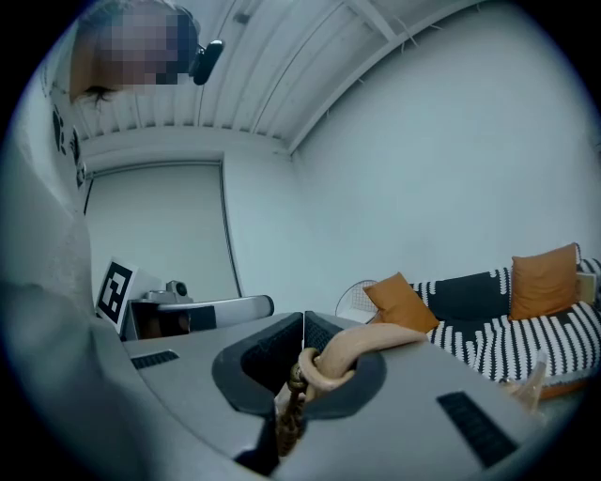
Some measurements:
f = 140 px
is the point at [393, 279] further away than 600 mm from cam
yes
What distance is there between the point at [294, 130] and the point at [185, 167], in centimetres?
Straight line: 162.0 cm.
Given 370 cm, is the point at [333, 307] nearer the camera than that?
yes
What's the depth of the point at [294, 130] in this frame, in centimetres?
It's roughly 180.1 cm from the lens.
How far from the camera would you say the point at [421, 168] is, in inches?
That's 36.3 in.
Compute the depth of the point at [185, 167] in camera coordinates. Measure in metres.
1.433 m.
